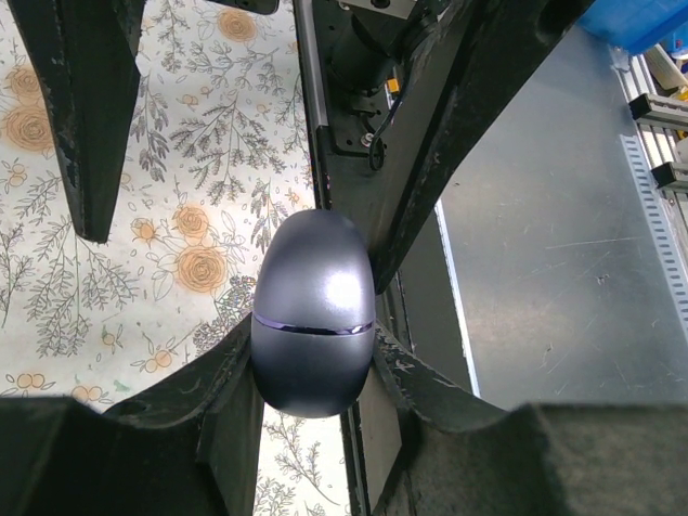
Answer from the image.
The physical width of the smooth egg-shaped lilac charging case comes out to 1.0 inches.
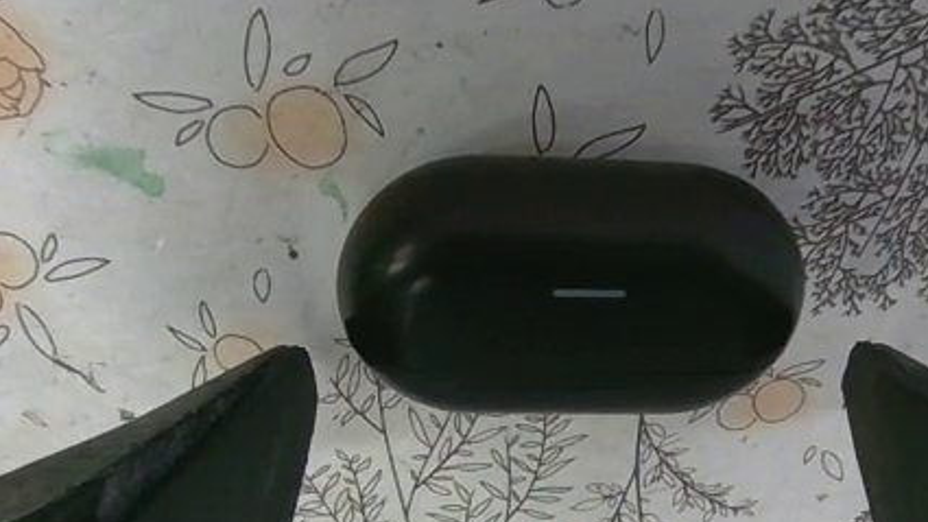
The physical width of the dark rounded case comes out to 1.4 inches.
